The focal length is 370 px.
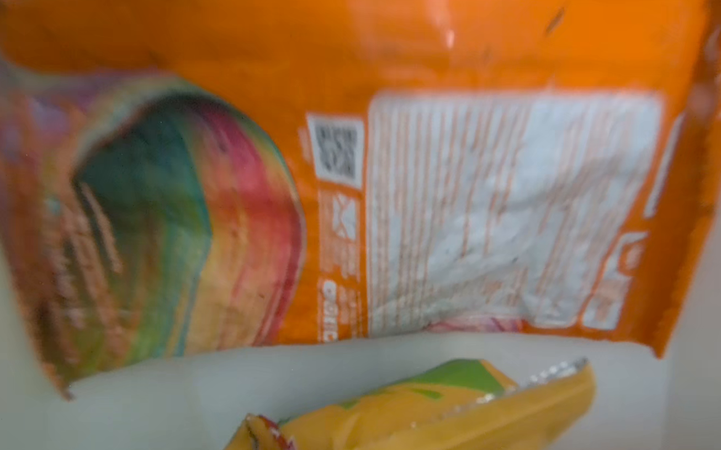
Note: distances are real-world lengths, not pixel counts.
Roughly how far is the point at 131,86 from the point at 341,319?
6.0cm

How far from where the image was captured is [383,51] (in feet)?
0.227

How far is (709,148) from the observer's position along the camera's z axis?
0.070 metres

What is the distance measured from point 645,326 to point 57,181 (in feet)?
0.435

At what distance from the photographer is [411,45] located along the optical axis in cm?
6.8

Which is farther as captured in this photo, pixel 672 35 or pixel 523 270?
pixel 523 270

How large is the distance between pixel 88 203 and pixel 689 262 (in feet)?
0.425

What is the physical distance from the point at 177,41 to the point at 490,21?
0.053 m

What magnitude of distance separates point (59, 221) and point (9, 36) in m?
0.029

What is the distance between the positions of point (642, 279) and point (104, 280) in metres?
0.122

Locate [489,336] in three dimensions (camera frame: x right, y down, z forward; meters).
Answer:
(0.035, 0.028, 0.095)

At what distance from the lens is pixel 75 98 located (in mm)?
75

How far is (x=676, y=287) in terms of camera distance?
0.081 metres

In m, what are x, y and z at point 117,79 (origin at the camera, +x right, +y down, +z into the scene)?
(-0.041, -0.023, 0.074)

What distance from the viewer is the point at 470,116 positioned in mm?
72

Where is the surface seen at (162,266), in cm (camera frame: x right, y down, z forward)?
(-4.1, 0.9, 8.3)

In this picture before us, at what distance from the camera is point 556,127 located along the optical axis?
7.1 cm

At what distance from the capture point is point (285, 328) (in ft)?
0.307

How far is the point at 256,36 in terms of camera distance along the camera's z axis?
0.070 meters
